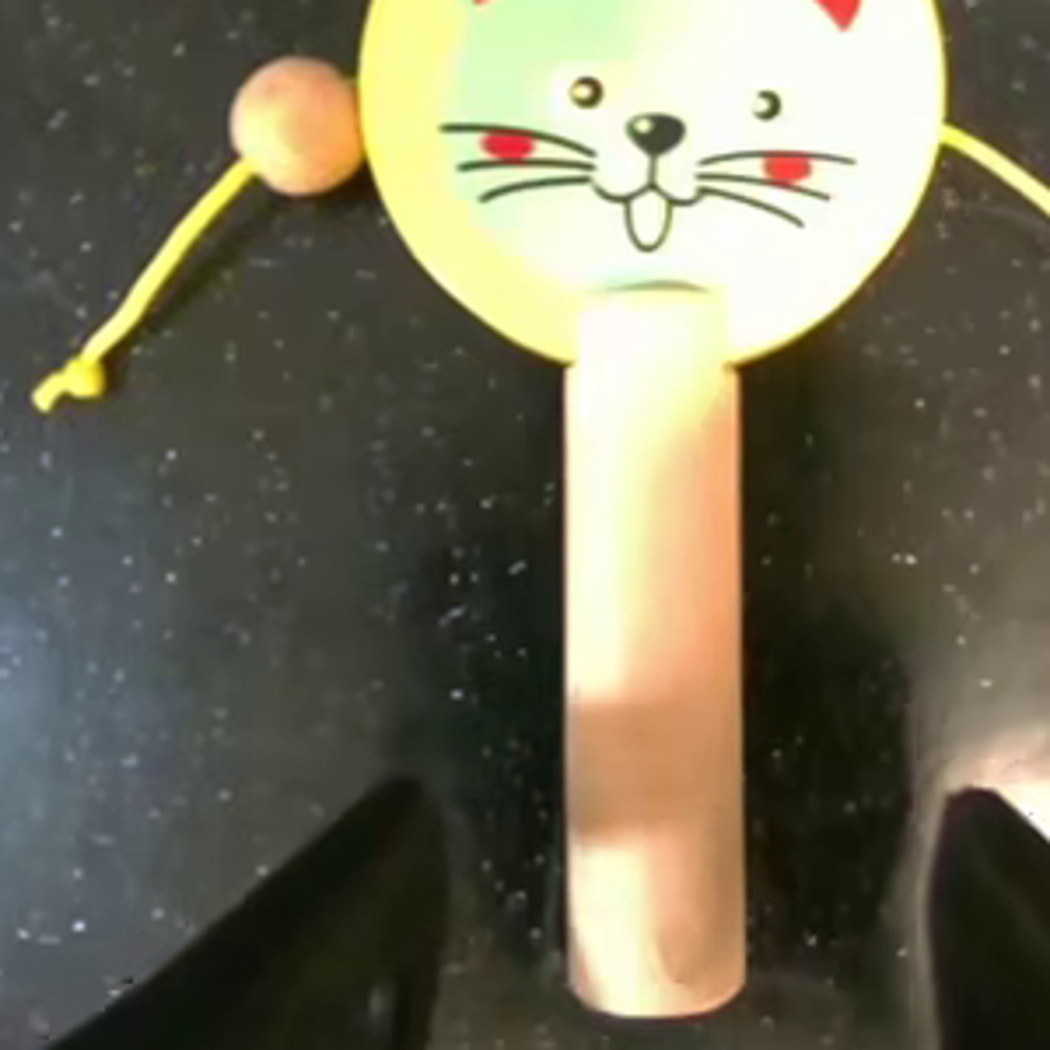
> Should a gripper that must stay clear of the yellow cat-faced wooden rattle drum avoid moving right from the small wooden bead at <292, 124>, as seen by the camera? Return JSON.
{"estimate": "yes"}
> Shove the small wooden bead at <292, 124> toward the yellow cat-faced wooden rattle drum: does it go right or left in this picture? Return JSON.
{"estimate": "right"}
